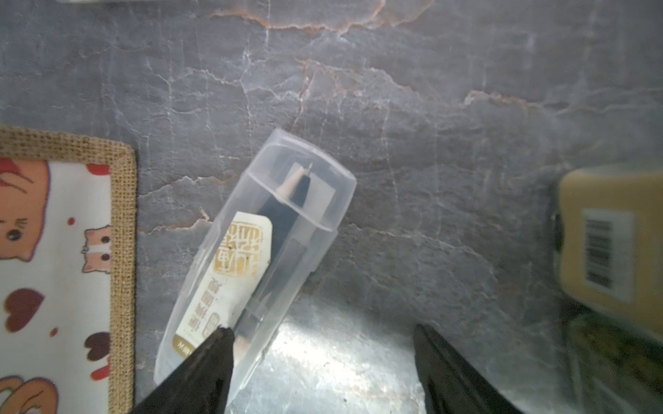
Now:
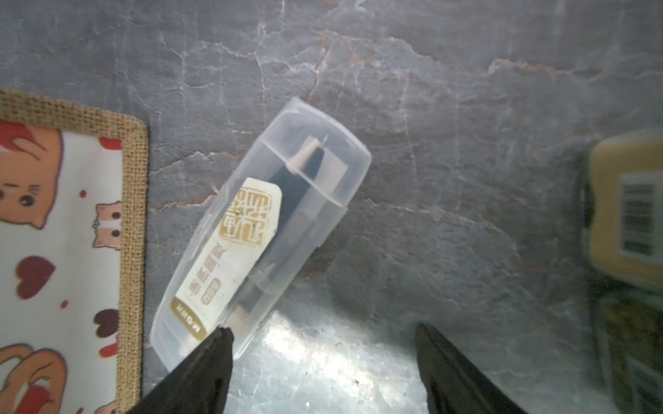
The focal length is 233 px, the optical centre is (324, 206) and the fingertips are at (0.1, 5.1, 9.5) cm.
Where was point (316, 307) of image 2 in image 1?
[305, 328]
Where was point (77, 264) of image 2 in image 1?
[66, 291]
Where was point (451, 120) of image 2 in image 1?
[430, 149]
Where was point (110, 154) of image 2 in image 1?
[98, 179]
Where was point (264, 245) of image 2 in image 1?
[259, 276]
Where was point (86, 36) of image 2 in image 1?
[72, 59]
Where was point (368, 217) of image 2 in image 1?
[353, 242]
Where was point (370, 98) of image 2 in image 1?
[353, 126]
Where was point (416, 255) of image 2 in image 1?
[399, 278]
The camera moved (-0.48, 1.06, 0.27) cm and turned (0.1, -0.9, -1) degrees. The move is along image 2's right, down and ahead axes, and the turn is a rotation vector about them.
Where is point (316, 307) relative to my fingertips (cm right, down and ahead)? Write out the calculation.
Match in image 1: (305, 328)
Lens distortion: small
Corrected for the turn = (305, 328) rotated by (-0.1, 0.9, 1) degrees = (307, 328)
Disparity in y = 328 − 307 = 21 px
Pixels from centre = 328 − 206 = 122 px
Depth = (focal length × move down − pixels from centre × move ahead) ÷ disparity = (233 × 1.06 − 122 × 0.27) ÷ 21 = (246.98 − 32.94) ÷ 21 = 214.04 ÷ 21 = 10.2 cm
Right of the camera ≈ -0.3 cm
Down from the camera ≈ 4.1 cm
From the fingertips = (right, down, depth) − fingertips = (-0.3, 4.1, 10.2) − (0.1, 5.1, 9.5) = (-0.4, -1.0, 0.7) cm
Would the fingertips close on that exact spot? maybe
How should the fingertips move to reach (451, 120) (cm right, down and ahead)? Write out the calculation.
Match in image 1: (430, 149)
Lens distortion: small
Corrected for the turn = (430, 149) rotated by (-0.1, 0.9, 1) degrees = (435, 151)
Disparity in y = 151 − 120 = 31 px
Pixels from centre = 151 − 206 = -55 px
Depth = (focal length × move down − pixels from centre × move ahead) ÷ disparity = (233 × 1.06 − (-55) × 0.27) ÷ 31 = (246.98 − (-14.85)) ÷ 31 = 261.83 ÷ 31 = 8.4 cm
Right of the camera ≈ 4.6 cm
Down from the camera ≈ -2.9 cm
From the fingertips = (right, down, depth) − fingertips = (4.6, -2.9, 8.4) − (0.1, 5.1, 9.5) = (4.5, -8.0, -1.1) cm
Would the fingertips close on that exact spot? no
